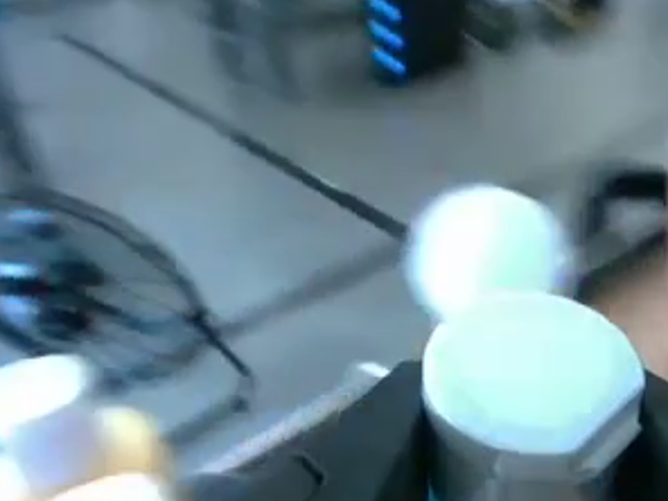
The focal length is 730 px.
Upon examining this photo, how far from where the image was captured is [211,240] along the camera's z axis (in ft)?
8.083

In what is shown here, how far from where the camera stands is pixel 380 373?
0.414m

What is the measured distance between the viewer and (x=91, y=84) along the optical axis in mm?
4112

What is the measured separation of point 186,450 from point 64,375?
1484mm

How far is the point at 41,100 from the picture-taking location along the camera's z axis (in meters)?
3.954

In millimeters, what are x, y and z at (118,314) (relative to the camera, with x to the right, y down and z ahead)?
(-428, 133, 1567)

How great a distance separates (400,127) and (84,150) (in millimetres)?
1340

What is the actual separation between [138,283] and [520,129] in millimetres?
1991

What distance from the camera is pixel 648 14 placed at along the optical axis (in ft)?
13.955

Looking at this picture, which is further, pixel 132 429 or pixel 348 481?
pixel 132 429

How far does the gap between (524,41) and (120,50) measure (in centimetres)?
238.8

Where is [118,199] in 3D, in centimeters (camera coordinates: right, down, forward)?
(-76.3, -17.9, 281.8)

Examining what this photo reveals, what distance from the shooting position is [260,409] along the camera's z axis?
1.693 metres

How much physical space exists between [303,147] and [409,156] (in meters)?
0.457

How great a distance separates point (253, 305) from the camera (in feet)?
6.849

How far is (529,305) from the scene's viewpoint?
0.095 meters

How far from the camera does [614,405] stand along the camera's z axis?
0.082 m

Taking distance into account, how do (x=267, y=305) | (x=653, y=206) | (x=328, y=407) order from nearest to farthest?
(x=328, y=407) < (x=653, y=206) < (x=267, y=305)

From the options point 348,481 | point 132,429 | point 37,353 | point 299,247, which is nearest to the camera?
point 348,481

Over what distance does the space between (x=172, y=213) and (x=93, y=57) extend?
2.291 metres

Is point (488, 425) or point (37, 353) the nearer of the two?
point (488, 425)

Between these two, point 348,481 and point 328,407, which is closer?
point 348,481

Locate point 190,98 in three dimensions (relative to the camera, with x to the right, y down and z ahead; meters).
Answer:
(-0.678, -0.740, 3.768)
